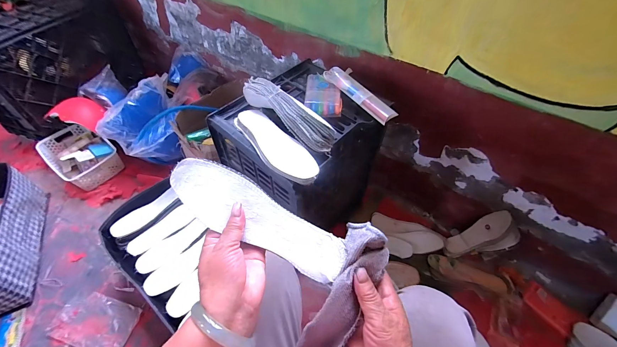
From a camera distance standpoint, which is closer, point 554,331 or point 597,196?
point 597,196

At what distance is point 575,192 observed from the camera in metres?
0.650

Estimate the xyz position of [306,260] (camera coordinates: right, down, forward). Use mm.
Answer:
(-2, 105, 325)

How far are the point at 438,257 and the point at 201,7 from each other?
3.910 ft

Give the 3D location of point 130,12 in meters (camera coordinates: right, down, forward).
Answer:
(-0.869, -0.787, 1.324)

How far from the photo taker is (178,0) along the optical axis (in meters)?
1.049

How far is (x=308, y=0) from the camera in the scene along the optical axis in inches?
28.22

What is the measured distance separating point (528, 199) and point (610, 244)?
210 millimetres

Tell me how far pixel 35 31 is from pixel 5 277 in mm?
860

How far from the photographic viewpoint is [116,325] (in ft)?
2.453

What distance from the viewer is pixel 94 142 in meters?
1.075

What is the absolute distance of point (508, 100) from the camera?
2.013 ft

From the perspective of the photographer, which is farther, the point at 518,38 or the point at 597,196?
the point at 597,196

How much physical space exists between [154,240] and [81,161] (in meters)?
0.525

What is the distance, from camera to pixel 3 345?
0.716m

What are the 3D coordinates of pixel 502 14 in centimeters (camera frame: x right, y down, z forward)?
(37.5, -30.8, 52.3)

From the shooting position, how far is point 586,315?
0.795m

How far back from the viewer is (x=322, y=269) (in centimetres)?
32.0

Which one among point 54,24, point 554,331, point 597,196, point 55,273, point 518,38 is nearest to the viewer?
point 518,38

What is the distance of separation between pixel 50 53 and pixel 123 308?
1010 mm

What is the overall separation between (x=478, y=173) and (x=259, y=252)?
70.6 centimetres

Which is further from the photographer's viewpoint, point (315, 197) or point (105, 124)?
point (105, 124)

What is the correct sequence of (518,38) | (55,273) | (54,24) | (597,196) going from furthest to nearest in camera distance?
(54,24) → (55,273) → (597,196) → (518,38)
